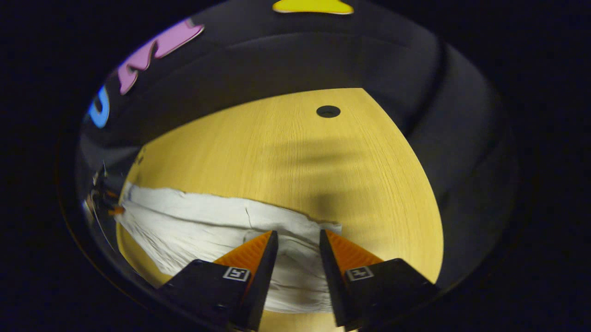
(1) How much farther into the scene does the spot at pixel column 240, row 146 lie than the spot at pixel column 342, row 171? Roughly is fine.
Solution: 79 mm.
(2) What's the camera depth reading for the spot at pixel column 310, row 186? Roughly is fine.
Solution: The depth is 223 mm.
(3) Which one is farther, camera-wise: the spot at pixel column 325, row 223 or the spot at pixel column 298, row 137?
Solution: The spot at pixel column 298, row 137 is further.
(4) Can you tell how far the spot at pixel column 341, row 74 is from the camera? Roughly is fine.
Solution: Roughly 335 mm.
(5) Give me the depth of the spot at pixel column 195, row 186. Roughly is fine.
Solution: About 264 mm.
